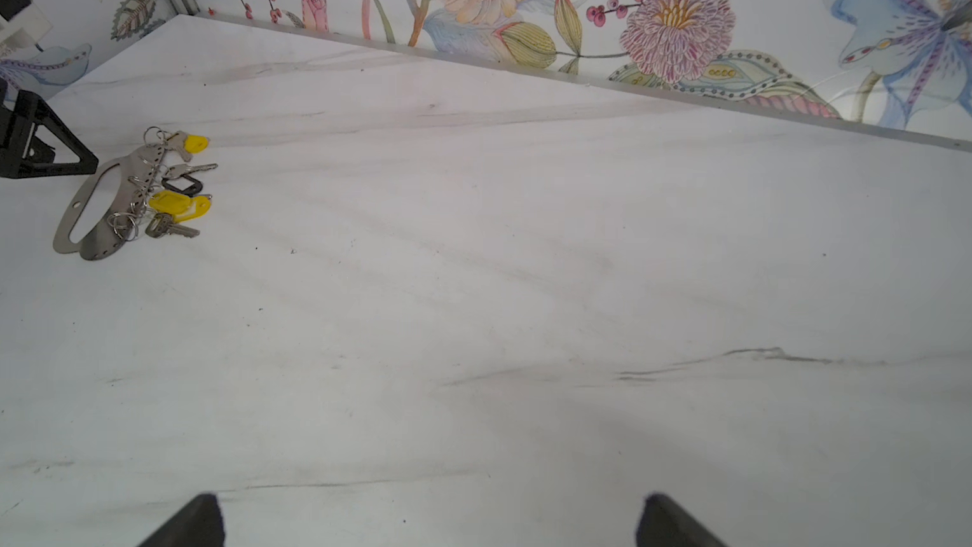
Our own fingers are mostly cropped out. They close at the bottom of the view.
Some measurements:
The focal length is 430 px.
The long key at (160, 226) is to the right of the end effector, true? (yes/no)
no
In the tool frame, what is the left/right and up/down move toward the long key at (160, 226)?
left 238 mm, down 51 mm
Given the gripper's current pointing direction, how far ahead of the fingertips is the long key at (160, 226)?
roughly 305 mm
